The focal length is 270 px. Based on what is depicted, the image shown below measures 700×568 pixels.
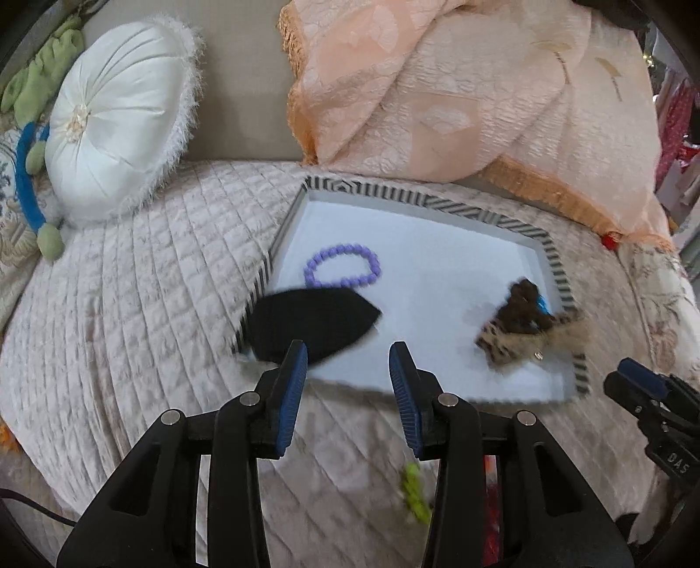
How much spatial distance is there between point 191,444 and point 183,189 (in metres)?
0.409

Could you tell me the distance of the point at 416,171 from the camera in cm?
35.9

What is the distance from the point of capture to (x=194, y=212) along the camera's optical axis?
12.62 inches

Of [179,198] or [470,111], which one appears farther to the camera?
[179,198]

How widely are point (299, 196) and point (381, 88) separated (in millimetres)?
183

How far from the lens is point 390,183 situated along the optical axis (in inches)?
14.68

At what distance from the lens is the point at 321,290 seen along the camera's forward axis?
8.25 inches

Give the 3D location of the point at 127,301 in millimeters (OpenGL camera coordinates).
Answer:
(-253, -17, -236)

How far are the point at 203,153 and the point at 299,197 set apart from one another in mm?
302

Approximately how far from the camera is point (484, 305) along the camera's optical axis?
0.842 ft

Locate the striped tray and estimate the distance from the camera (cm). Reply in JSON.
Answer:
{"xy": [553, 258], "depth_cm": 26.9}

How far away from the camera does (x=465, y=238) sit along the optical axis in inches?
12.12

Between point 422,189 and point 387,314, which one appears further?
point 422,189

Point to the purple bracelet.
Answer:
[344, 266]

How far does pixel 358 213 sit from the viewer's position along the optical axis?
318 millimetres

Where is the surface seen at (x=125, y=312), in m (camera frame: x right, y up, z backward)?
(-0.248, -0.029, -0.227)

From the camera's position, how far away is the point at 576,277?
0.293m

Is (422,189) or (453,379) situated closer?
(453,379)

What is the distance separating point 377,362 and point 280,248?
0.143 m
